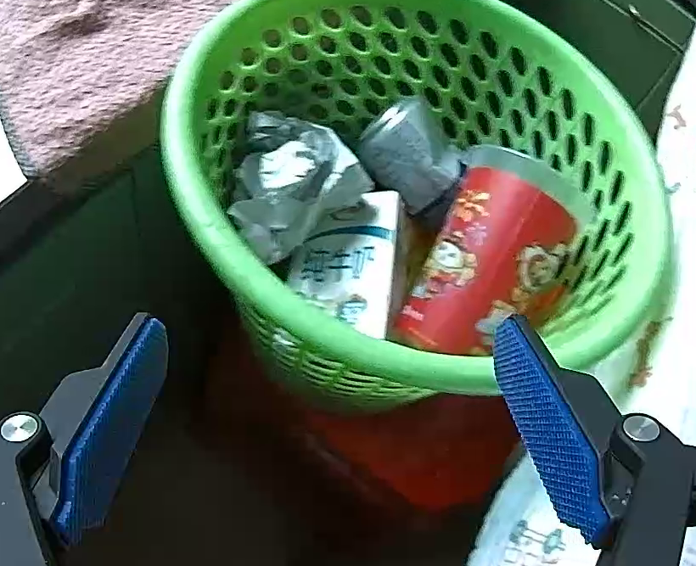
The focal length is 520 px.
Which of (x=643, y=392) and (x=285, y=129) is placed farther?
(x=285, y=129)

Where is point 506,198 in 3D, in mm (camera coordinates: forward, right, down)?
(270, 85, -44)

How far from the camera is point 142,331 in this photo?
107 millimetres

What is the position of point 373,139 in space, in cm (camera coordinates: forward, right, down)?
(33.7, 1.7, -9.4)

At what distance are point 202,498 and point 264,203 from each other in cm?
44.2

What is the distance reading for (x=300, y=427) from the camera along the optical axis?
1.447 feet

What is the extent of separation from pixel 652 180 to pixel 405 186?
6.34 inches

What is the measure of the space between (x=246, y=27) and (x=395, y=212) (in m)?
0.14

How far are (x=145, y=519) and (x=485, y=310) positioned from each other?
502mm

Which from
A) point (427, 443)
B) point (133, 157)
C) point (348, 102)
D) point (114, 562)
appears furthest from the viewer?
point (114, 562)

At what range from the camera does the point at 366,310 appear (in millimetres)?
291

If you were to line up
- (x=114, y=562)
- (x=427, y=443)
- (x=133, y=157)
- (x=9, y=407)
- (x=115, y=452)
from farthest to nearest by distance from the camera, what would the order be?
(x=114, y=562) > (x=427, y=443) > (x=9, y=407) > (x=133, y=157) > (x=115, y=452)

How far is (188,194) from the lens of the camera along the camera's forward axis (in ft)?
0.64

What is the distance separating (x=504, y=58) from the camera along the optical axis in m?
0.33

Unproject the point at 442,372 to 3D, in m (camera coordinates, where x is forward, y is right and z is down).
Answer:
(0.184, 0.034, 0.033)

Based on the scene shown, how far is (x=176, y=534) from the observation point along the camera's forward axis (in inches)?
21.77

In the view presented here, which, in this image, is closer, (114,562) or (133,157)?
(133,157)

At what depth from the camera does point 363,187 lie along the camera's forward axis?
1.011 ft

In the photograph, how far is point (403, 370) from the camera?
7.18 inches

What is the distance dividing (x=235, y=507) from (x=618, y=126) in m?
0.56

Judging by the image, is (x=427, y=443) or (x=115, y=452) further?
(x=427, y=443)

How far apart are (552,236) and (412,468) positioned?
9.39 inches

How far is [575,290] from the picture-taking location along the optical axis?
29.3cm
